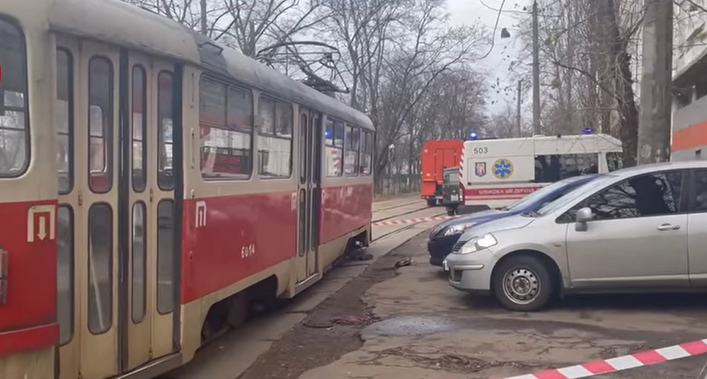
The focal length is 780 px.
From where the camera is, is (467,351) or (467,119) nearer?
(467,351)

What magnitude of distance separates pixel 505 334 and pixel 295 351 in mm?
2113

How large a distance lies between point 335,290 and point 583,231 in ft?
13.3

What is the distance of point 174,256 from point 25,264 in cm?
156

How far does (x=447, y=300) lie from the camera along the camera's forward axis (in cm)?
1009

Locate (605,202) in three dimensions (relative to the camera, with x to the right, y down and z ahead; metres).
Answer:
(2.85, 0.15, 8.80)

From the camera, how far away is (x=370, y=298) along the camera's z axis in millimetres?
10461

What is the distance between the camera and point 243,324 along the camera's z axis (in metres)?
8.89

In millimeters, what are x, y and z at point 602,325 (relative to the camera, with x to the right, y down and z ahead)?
(2615, 1425, 8156)

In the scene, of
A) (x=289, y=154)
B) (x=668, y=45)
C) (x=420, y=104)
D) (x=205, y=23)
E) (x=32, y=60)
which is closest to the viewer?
(x=32, y=60)

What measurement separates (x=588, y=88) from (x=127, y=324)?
15.9 m

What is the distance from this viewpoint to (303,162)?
9930 mm

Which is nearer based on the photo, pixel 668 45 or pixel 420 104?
pixel 668 45

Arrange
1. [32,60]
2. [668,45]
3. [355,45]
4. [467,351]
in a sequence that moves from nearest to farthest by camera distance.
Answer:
[32,60] → [467,351] → [668,45] → [355,45]

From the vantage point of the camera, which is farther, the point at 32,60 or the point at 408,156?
the point at 408,156

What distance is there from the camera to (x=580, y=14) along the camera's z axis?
45.1 feet

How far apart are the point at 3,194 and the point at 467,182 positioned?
16.5m

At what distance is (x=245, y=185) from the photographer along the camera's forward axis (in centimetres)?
737

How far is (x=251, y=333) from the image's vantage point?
8508 millimetres

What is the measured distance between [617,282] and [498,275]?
1.30 metres

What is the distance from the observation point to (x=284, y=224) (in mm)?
8836

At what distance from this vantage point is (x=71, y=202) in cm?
472

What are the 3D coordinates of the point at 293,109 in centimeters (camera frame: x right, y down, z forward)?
(-72, -96, 928)
